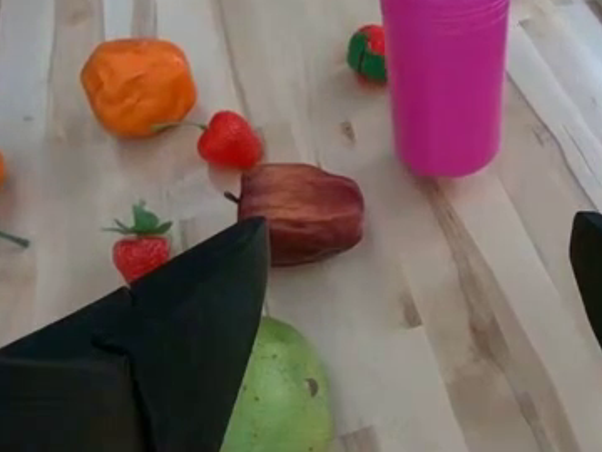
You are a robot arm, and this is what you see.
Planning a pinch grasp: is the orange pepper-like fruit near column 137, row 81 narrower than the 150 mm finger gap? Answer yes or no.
yes
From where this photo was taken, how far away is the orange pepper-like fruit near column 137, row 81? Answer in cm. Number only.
35.8
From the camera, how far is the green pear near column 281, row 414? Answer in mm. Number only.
234
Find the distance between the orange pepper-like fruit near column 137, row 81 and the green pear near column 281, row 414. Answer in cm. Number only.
23.4
